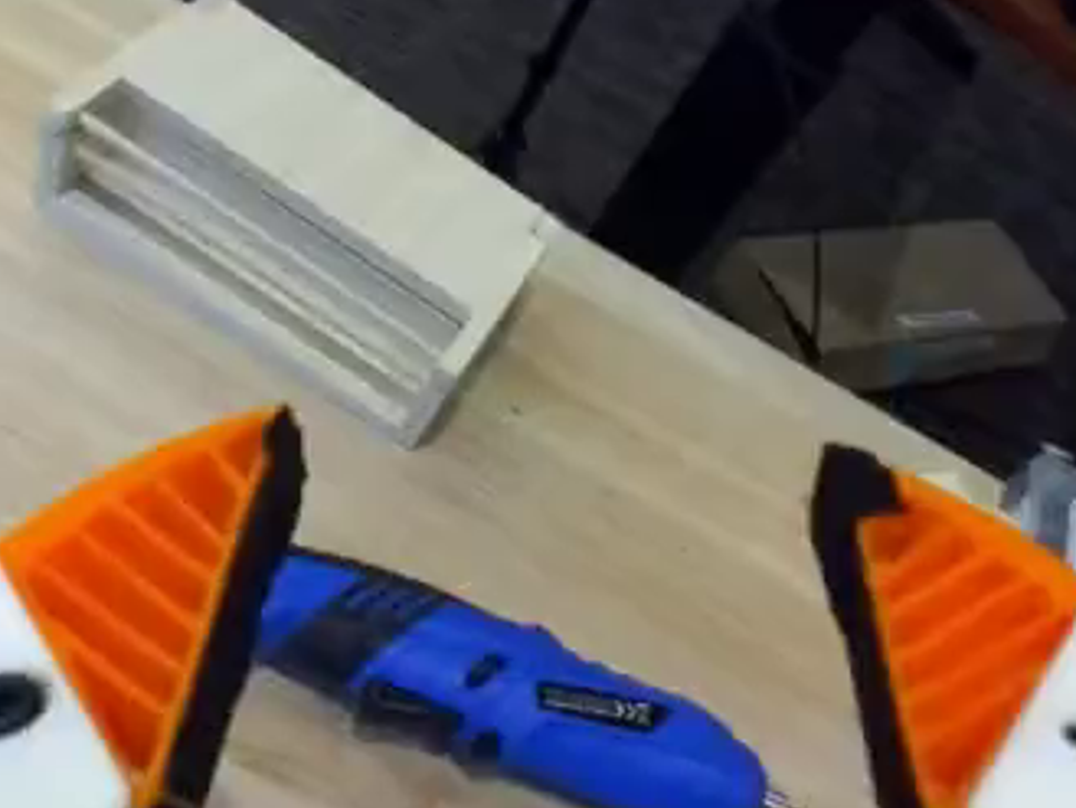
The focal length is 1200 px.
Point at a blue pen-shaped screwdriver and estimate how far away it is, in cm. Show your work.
Pixel: (508, 691)
Edges: (494, 774), (549, 633)
Size in pixels = sqrt((549 - 494)^2 + (774 - 633)^2) = 151 px
Physical size ≈ 5.1 cm
Distance from the camera = focal length * physical size / size in pixels = 1200 * 5.1 / 151 = 40.5 cm
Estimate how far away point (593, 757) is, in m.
0.405
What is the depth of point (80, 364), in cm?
45.0
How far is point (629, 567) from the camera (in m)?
0.503
